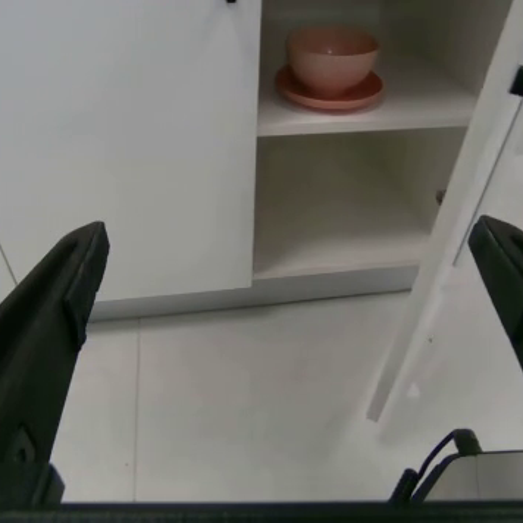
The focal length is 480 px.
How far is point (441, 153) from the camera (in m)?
0.881
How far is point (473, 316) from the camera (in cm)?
96.8
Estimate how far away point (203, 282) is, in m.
0.836
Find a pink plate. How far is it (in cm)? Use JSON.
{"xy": [363, 96], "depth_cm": 73.0}
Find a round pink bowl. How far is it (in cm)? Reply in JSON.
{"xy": [320, 66], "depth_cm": 70.4}
